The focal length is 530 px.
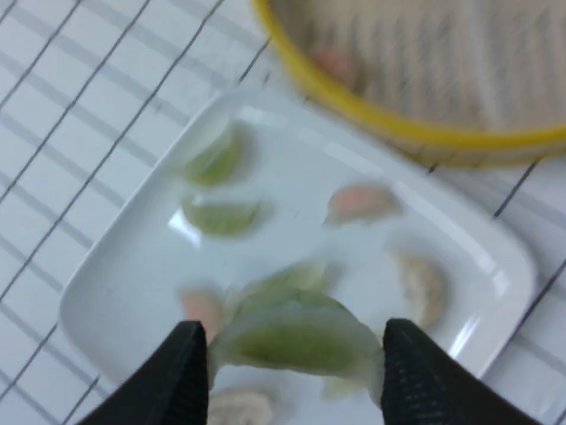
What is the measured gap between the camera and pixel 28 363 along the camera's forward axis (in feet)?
1.19

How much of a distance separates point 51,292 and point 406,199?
0.25 meters

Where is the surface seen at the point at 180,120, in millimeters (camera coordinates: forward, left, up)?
(366, 70, 63)

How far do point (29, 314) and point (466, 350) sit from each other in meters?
0.29

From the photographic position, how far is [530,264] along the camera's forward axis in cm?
29.2

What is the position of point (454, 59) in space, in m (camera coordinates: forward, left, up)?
(0.310, -0.098, 0.087)

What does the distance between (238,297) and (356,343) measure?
0.23m

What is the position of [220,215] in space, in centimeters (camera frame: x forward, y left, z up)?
(33.9, 4.0, -0.2)

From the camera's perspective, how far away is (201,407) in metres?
0.11

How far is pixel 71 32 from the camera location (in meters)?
0.39

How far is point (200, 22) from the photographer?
37.3cm

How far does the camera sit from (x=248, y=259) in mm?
339

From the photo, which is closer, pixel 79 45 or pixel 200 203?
pixel 200 203

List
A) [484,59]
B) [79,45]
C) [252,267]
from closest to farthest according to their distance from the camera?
[484,59]
[252,267]
[79,45]

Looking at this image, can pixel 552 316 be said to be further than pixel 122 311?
No

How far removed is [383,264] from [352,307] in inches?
1.26

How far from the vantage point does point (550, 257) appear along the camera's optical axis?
315 millimetres

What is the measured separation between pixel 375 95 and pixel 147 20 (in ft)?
0.58

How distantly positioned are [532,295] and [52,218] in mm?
309

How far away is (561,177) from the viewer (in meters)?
0.32

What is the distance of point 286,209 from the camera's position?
0.34m

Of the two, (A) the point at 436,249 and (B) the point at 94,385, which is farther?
(B) the point at 94,385

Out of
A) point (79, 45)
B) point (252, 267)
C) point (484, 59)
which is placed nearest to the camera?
point (484, 59)
